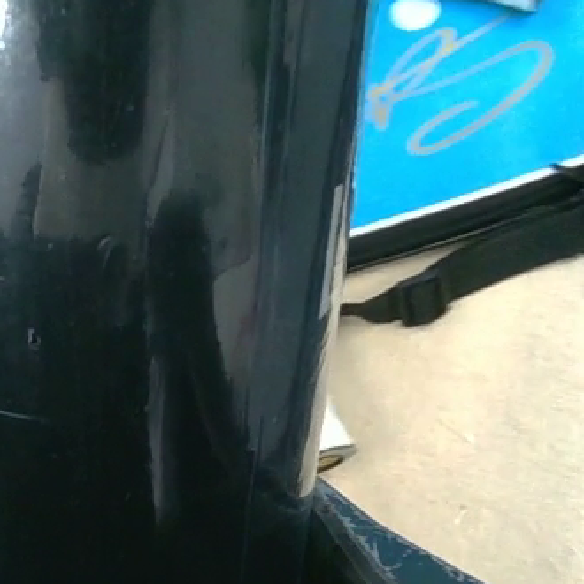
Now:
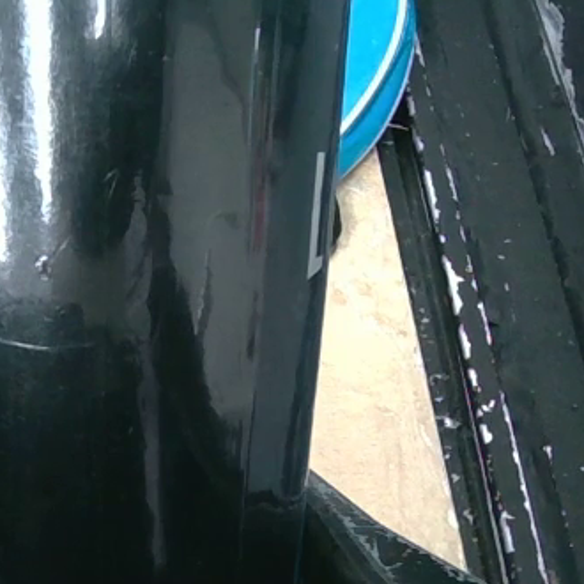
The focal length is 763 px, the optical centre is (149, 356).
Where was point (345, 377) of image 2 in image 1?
[583, 377]
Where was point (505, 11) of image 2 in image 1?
out of view
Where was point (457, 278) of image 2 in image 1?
out of view
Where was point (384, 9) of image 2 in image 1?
out of view
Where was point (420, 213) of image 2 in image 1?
out of view
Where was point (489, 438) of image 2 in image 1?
out of view
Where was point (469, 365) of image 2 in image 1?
out of view
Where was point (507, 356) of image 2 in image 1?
out of view
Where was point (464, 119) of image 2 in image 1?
out of view
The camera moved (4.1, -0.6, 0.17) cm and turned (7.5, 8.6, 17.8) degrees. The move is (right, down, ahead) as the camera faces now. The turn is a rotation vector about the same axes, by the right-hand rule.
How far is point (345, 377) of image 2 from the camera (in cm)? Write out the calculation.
Match in image 1: (583, 377)
Lens distortion: small
Corrected for the turn = (583, 377) rotated by (-7.5, -8.6, -17.8) degrees = (446, 363)
Disparity in x = 446 - 345 = 101 px
Pixels from centre = 446 - 149 = 297 px
Depth = (focal length * move right - pixels from centre * move ahead) / disparity = (763 * 4.1 - 297 * 0.17) / 101 = (3128.3 - 50.49) / 101 = 3077.81 / 101 = 30.5 cm
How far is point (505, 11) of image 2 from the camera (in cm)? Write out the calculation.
Match in image 1: out of view, so can't triangulate
Estimated depth: about 33.1 cm
